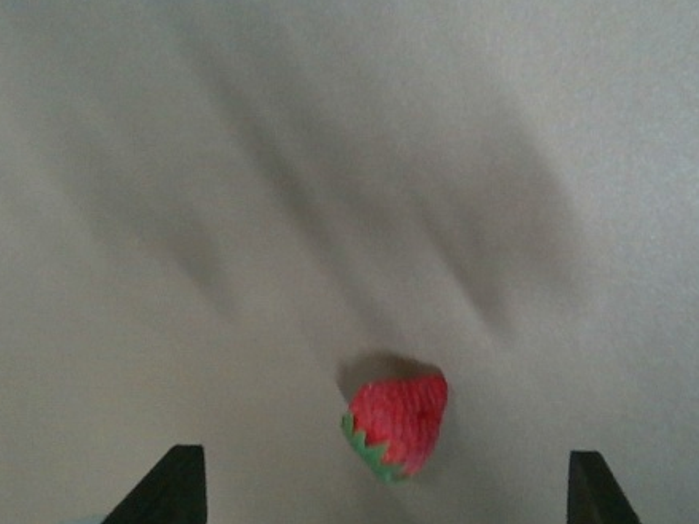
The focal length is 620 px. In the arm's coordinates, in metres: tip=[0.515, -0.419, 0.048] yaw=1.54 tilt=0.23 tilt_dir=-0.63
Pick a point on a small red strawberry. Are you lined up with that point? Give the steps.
Small red strawberry: pixel (395, 413)
Spot straight below the gripper: (406, 425)
Offset right in the image ≈ -0.003 m
Offset up in the image ≈ 0.003 m
Image right, in the arm's axes = (cos(yaw), sin(yaw)) = (cos(1.54), sin(1.54)) = (0.031, 1.000)
Image up, in the arm's axes = (-sin(yaw), cos(yaw)) = (-1.000, 0.031)
Move = offset right × image right + offset up × image up = -0.003 × (0.031, 1.000) + 0.003 × (-1.000, 0.031) = (-0.003, -0.003) m
Target = tip + move = (0.515, -0.419) + (-0.003, -0.003) = (0.512, -0.422) m
Distance to move = √((-0.003)² + (-0.003)²) = 0.004 m
Lined up (within 0.02 m)? 0.004 < 0.02, so yes
